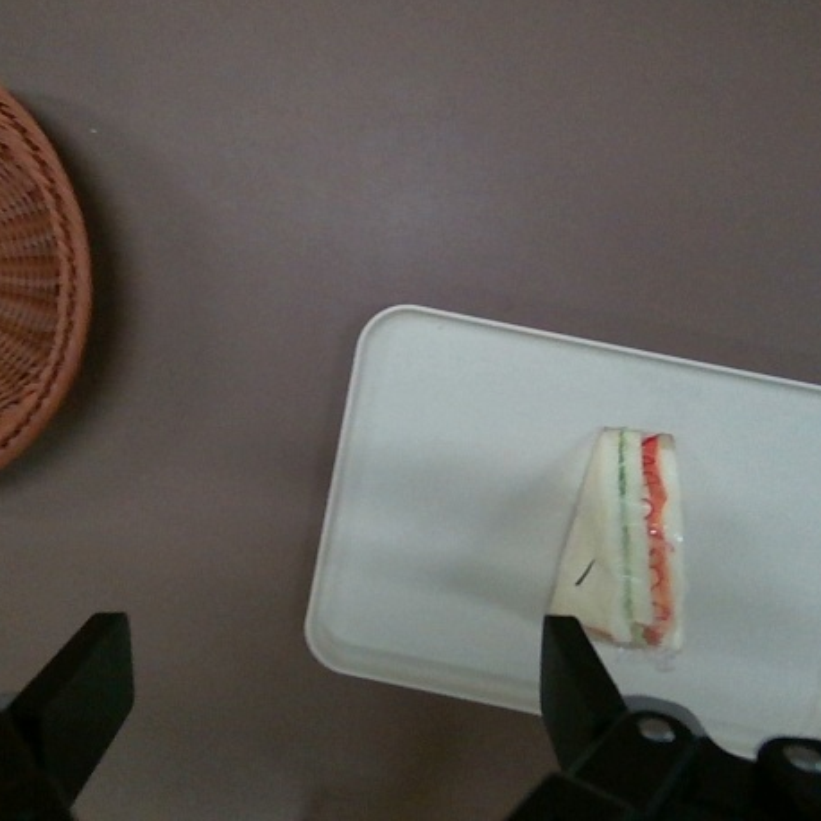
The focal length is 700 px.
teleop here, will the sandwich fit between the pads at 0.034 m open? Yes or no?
no
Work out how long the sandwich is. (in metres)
0.143 m
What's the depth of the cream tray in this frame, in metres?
0.483 m
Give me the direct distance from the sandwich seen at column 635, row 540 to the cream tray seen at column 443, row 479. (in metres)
0.132 m
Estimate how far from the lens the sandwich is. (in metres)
0.449 m
